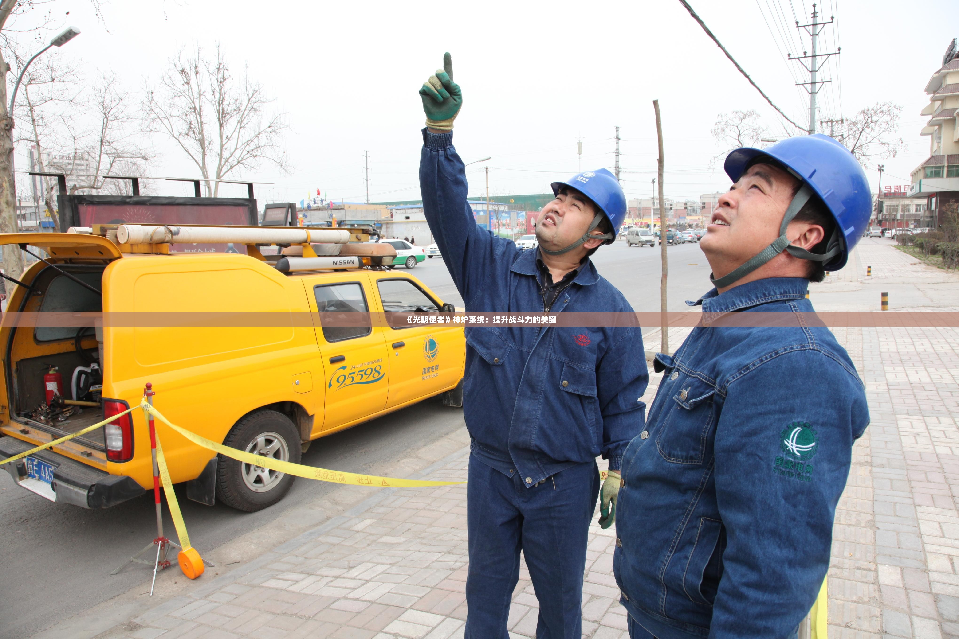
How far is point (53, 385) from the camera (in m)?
4.824
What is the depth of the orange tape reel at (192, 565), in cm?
354.9
